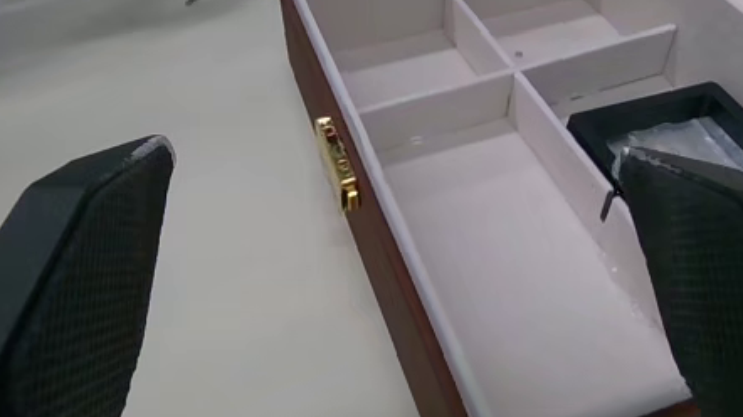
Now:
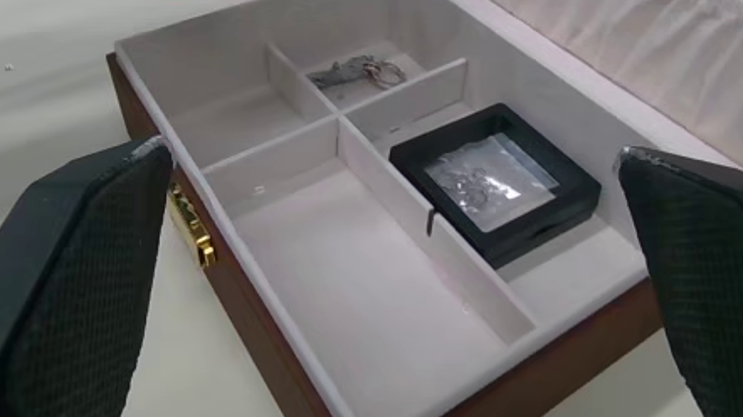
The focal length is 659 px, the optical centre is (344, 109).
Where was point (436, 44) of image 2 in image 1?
[640, 5]
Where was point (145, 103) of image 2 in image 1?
[310, 33]
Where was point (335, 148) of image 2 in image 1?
[506, 107]
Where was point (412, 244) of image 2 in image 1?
[581, 227]
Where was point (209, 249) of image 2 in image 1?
[353, 193]
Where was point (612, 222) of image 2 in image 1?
out of view
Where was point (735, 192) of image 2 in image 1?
on the gripper
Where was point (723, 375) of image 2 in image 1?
on the gripper
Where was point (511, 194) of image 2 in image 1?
hidden
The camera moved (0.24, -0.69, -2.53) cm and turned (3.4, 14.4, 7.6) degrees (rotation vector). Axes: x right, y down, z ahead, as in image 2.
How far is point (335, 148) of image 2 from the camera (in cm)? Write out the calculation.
Same point in image 1: (506, 107)
Lens distortion: small
Corrected for the turn = (506, 107) rotated by (-3.4, -14.4, -7.6) degrees = (339, 136)
Disparity in y = 136 - 148 = -12 px
Pixels from centre = 136 - 109 = 27 px
Depth = (focal length * move down - pixels from centre * move ahead) / disparity = (659 * (-0.69) - 27 * (-2.53)) / (-12) = (-454.71 - (-68.31)) / (-12) = -386.4 / (-12) = 32.2 cm
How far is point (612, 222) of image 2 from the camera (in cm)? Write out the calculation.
Same point in image 1: out of view, so can't triangulate
Estimated depth: about 28.1 cm
